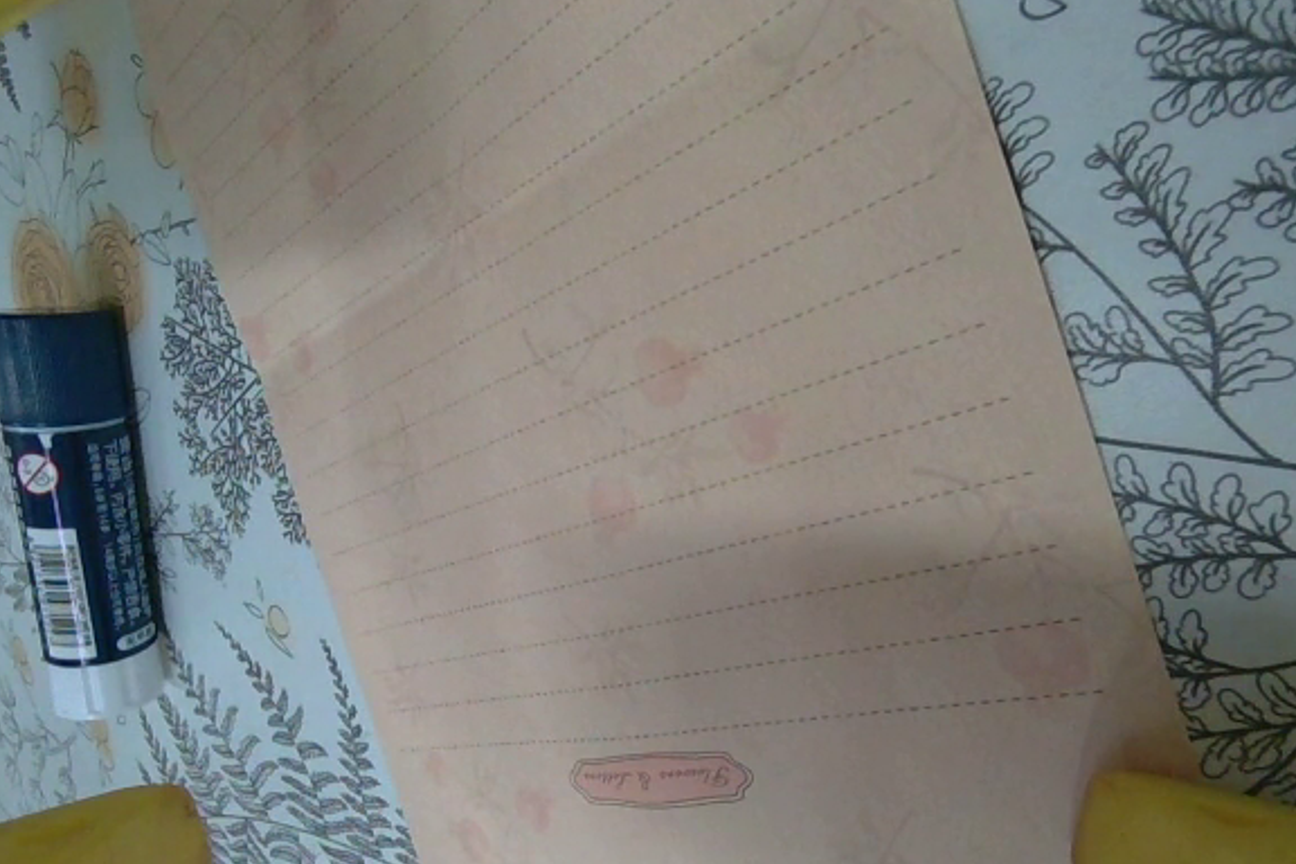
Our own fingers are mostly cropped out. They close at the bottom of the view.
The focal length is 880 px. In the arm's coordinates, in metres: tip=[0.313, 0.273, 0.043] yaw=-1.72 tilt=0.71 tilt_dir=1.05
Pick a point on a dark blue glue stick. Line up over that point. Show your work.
Dark blue glue stick: pixel (57, 365)
Spot straight below the gripper: (777, 724)
Gap right in the image: about -0.167 m
Gap up in the image: about 0.045 m
Image right, in the arm's axes = (cos(yaw), sin(yaw)) = (cos(-1.72), sin(-1.72)) = (-0.149, -0.989)
Image up, in the arm's axes = (-sin(yaw), cos(yaw)) = (0.989, -0.149)
Move = gap right * image right + gap up * image up = -0.167 * (-0.149, -0.989) + 0.045 * (0.989, -0.149) = (0.069, 0.158) m
Target = tip + move = (0.313, 0.273) + (0.069, 0.158) = (0.382, 0.431) m
Length of the move = sqrt(0.069^2 + 0.158^2) = 0.172 m
Lined up already (within 0.02 m)? 0.172 >= 0.02, so no
